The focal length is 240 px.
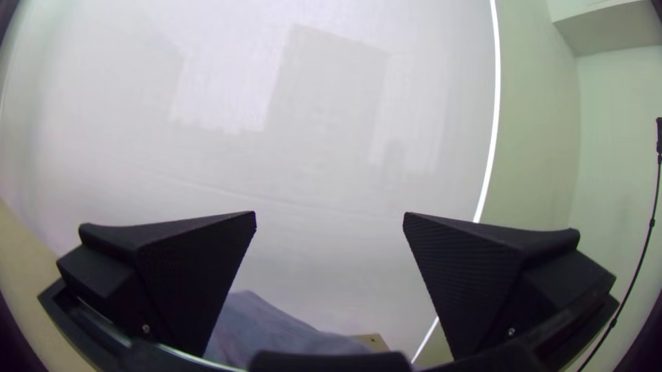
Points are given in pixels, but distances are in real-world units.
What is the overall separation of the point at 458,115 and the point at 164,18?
0.721 m

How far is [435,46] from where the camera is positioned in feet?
1.626

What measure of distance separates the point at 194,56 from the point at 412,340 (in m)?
0.941

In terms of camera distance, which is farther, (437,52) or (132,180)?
(437,52)

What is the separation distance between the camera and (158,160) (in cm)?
36.6

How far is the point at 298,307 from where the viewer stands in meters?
0.445

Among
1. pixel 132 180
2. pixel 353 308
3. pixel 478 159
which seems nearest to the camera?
pixel 132 180

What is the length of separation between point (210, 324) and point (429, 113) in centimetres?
54.1

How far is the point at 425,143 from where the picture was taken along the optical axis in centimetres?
50.4

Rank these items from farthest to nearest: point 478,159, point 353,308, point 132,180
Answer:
1. point 478,159
2. point 353,308
3. point 132,180

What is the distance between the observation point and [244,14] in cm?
38.9

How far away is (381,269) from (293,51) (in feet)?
1.650

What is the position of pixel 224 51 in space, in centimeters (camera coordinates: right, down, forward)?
(-20.5, -20.4, 38.7)

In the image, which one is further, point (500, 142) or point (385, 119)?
point (500, 142)

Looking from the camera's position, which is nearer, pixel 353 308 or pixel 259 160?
pixel 259 160

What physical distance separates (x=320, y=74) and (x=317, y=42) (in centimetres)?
7.0

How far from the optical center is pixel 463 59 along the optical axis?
0.520m

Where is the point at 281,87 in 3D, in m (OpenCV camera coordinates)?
(-0.093, -0.132, 0.421)

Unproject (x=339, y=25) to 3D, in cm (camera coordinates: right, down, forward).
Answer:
(1.7, -27.4, 43.7)

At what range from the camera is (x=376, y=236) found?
485 mm

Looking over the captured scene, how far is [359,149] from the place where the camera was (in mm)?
465

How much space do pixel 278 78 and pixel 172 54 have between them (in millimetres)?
232

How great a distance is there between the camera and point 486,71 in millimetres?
545
